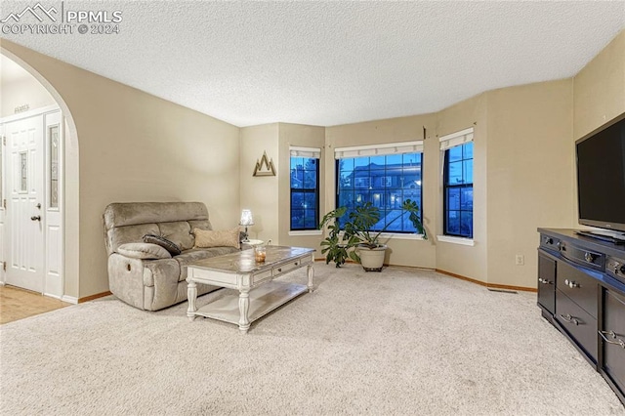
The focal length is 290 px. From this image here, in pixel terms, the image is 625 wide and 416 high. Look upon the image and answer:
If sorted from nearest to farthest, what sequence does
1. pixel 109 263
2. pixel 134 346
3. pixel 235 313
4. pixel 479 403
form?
pixel 479 403, pixel 134 346, pixel 235 313, pixel 109 263

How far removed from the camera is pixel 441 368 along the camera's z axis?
1.89 meters

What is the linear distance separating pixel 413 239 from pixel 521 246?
1.52 meters

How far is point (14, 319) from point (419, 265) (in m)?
4.94

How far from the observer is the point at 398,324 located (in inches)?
101

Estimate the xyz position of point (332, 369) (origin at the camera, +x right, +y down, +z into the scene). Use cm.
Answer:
(13, 103, 187)

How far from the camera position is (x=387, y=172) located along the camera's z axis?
511 centimetres

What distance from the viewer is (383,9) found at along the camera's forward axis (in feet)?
7.05

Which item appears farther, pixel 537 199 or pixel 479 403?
pixel 537 199

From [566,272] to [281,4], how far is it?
289 cm

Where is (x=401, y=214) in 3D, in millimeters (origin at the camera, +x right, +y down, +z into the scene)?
(1504, 107, 4934)

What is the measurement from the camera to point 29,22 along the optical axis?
2.39m

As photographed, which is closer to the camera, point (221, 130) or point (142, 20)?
point (142, 20)

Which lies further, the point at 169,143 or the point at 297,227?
the point at 297,227

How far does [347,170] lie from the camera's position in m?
5.39

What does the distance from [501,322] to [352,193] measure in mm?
3154

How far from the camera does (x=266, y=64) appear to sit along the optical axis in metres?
3.01

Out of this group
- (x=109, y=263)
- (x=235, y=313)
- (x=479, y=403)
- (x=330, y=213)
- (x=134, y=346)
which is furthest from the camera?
(x=330, y=213)

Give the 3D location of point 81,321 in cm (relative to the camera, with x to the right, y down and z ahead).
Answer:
(-204, 101, 259)

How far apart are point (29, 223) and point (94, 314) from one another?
5.77 ft

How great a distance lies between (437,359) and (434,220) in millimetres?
3013

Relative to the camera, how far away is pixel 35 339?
2.27 m

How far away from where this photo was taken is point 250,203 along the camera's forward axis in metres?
5.43
